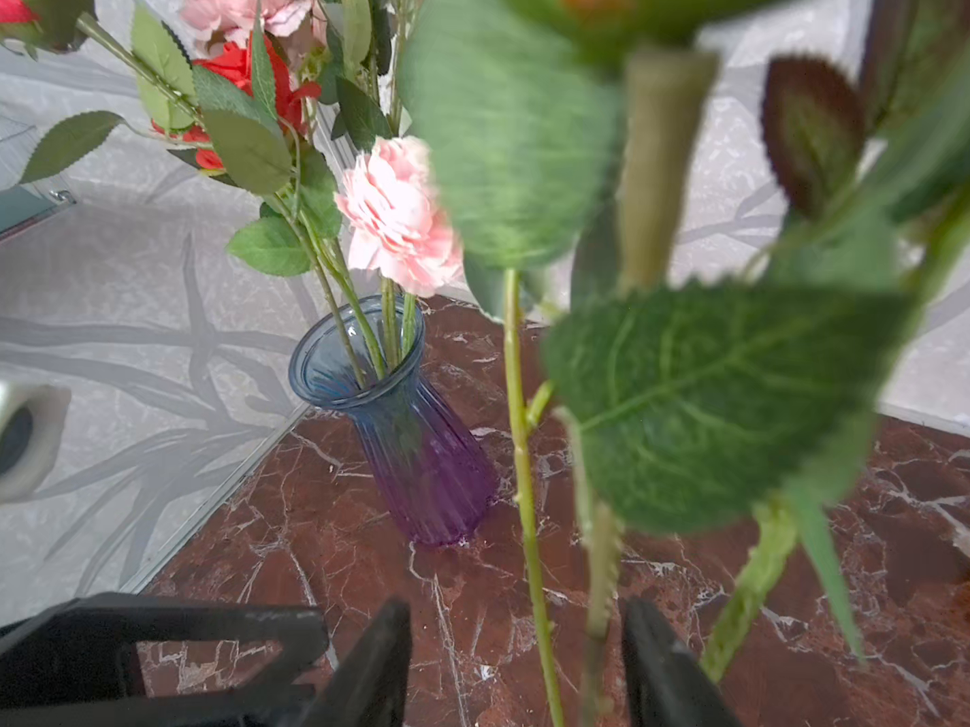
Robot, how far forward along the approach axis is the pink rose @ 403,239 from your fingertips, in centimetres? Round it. 15 centimetres.
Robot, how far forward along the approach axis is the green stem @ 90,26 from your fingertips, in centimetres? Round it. 20 centimetres.
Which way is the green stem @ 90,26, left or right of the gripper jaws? Left.
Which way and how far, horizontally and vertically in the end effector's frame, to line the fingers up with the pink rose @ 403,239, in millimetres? 47 millimetres to the left, then 36 millimetres up.
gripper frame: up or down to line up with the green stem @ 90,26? Up.
